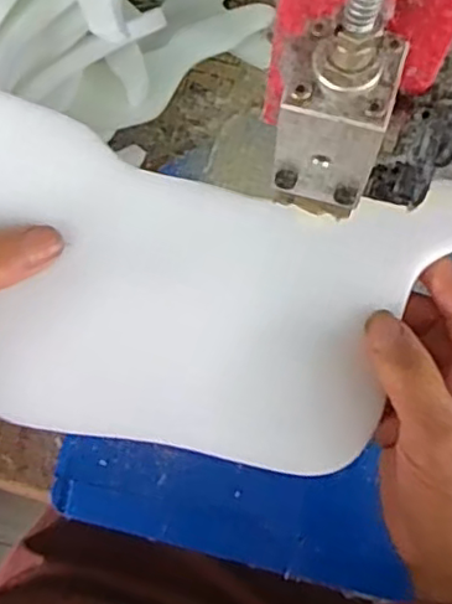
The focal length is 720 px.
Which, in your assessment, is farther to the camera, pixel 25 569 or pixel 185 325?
pixel 25 569

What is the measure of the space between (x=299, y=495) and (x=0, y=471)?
0.21 metres

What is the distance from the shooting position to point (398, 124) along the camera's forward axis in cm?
25.6

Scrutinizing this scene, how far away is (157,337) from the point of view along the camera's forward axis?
0.32 meters

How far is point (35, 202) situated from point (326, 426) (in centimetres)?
16.3

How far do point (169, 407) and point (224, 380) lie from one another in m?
0.03

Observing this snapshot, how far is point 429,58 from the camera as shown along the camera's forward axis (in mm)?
241

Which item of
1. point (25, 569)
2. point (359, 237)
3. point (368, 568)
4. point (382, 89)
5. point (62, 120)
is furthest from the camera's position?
point (25, 569)

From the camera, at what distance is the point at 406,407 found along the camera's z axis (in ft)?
1.01

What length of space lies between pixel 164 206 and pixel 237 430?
10.6 centimetres

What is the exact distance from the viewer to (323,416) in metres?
0.33

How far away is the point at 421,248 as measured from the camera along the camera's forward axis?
1.095ft

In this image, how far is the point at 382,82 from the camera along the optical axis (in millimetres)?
229

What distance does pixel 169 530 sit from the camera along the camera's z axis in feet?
1.63

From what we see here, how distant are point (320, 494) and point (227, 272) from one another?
224 millimetres

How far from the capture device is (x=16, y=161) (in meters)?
0.30

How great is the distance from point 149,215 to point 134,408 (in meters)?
0.09

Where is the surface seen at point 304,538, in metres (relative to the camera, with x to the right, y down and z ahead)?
(0.051, 0.157, 0.485)

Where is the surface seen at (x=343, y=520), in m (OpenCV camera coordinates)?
(0.077, 0.143, 0.481)

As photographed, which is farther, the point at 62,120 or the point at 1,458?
the point at 1,458

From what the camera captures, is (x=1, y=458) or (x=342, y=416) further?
(x=1, y=458)

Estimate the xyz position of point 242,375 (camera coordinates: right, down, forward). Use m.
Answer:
(0.007, 0.033, 0.328)

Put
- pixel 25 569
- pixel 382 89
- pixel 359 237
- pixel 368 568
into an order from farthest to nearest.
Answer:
pixel 25 569 > pixel 368 568 > pixel 359 237 > pixel 382 89
